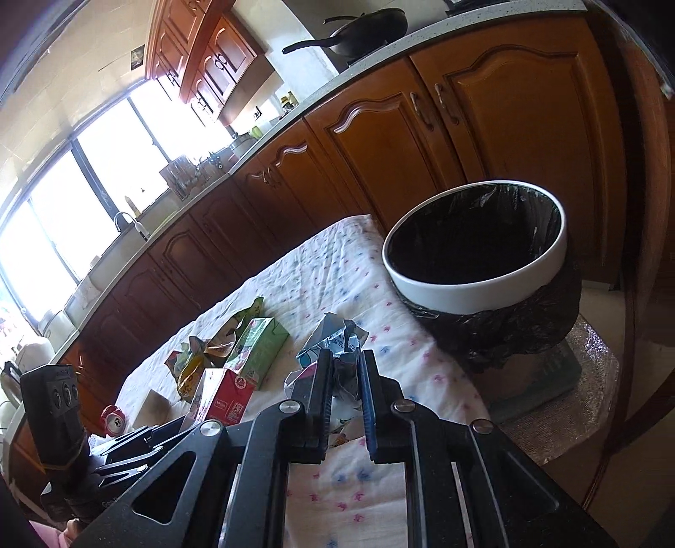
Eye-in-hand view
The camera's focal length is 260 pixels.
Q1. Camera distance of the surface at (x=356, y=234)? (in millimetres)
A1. ~405 mm

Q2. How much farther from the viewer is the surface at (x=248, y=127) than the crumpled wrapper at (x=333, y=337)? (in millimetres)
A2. ~1578 mm

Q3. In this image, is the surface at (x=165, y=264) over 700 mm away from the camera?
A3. yes

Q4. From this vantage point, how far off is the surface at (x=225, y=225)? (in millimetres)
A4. ~1428 mm

